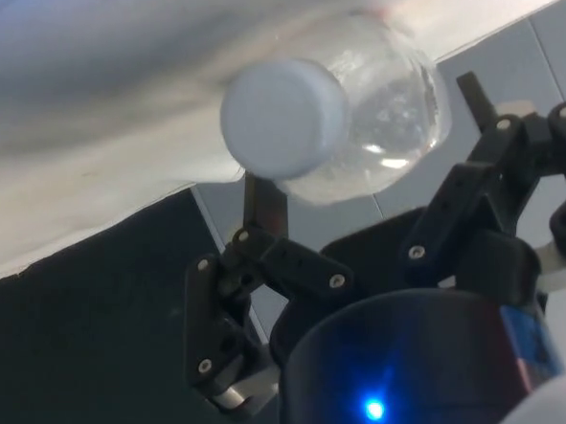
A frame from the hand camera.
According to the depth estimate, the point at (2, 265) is sixty-one centimetres from the camera.
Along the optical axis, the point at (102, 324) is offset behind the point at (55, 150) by seventy-eight centimetres.
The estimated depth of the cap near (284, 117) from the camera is fifteen centimetres.
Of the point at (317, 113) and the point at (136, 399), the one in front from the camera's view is the point at (317, 113).
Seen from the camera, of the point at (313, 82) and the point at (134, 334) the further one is the point at (134, 334).
